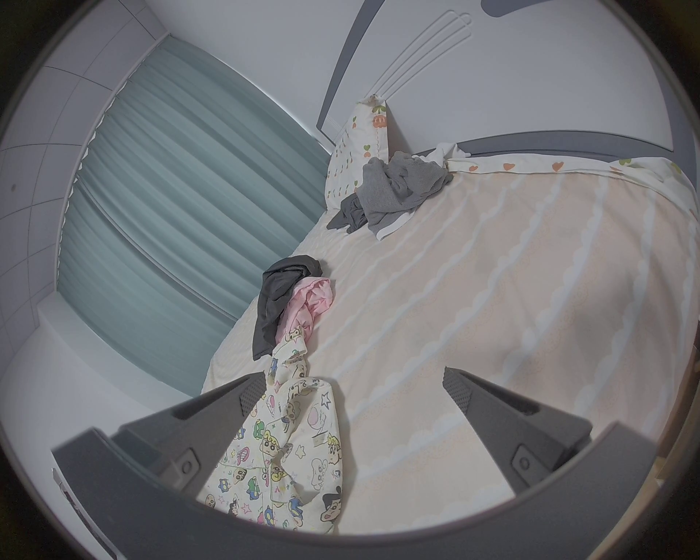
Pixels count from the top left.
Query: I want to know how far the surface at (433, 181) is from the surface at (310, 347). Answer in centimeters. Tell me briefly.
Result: Close to 46.2 centimetres.
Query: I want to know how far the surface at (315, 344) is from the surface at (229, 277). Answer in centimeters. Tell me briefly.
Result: Close to 149.7 centimetres.
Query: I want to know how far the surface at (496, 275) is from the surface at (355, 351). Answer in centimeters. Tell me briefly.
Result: Close to 23.0 centimetres.
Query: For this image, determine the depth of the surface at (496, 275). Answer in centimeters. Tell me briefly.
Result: Approximately 19.2 centimetres.
